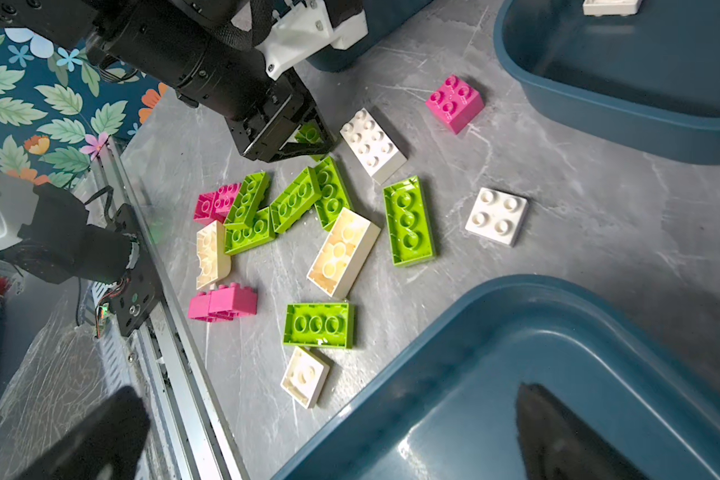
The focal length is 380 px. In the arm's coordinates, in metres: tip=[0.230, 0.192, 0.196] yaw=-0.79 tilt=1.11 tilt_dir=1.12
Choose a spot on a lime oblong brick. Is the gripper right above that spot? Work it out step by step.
Lime oblong brick: pixel (255, 185)
Spot straight below the gripper: (488, 417)
Error right in the image ≈ -0.194 m
Error up in the image ≈ 0.211 m
Image right, in the arm's axes = (cos(yaw), sin(yaw)) = (cos(-0.79), sin(-0.79)) = (0.704, -0.710)
Image up, in the arm's axes = (-sin(yaw), cos(yaw)) = (0.710, 0.704)
Move = error right * image right + error up * image up = -0.194 * (0.704, -0.710) + 0.211 * (0.710, 0.704) = (0.013, 0.286) m
Goal = tip + move = (0.230, 0.192) + (0.013, 0.286) = (0.243, 0.478) m
Length of the move = sqrt(0.013^2 + 0.286^2) = 0.286 m
Lined up (within 0.02 m)? 0.286 >= 0.02, so no
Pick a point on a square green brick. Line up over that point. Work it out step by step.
Square green brick: pixel (404, 199)
Spot straight below the gripper: (488, 417)
Error right in the image ≈ -0.030 m
Error up in the image ≈ 0.146 m
Image right, in the arm's axes = (cos(yaw), sin(yaw)) = (cos(-0.79), sin(-0.79)) = (0.704, -0.710)
Image up, in the arm's axes = (-sin(yaw), cos(yaw)) = (0.710, 0.704)
Move = error right * image right + error up * image up = -0.030 * (0.704, -0.710) + 0.146 * (0.710, 0.704) = (0.083, 0.124) m
Goal = tip + move = (0.230, 0.192) + (0.083, 0.124) = (0.313, 0.316) m
Length of the move = sqrt(0.083^2 + 0.124^2) = 0.149 m
Lined up already (within 0.02 m)? 0.149 >= 0.02, so no
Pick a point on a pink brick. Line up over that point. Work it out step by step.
Pink brick: pixel (456, 103)
Spot straight below the gripper: (488, 417)
Error right in the image ≈ 0.026 m, ignoring height (the point only appears left of the landing spot because of the viewpoint)
Error up in the image ≈ 0.201 m
Image right, in the arm's axes = (cos(yaw), sin(yaw)) = (cos(-0.79), sin(-0.79)) = (0.704, -0.710)
Image up, in the arm's axes = (-sin(yaw), cos(yaw)) = (0.710, 0.704)
Move = error right * image right + error up * image up = 0.026 * (0.704, -0.710) + 0.201 * (0.710, 0.704) = (0.161, 0.123) m
Goal = tip + move = (0.230, 0.192) + (0.161, 0.123) = (0.391, 0.315) m
Length of the move = sqrt(0.161^2 + 0.123^2) = 0.203 m
Lined up already (within 0.02 m)? 0.203 >= 0.02, so no
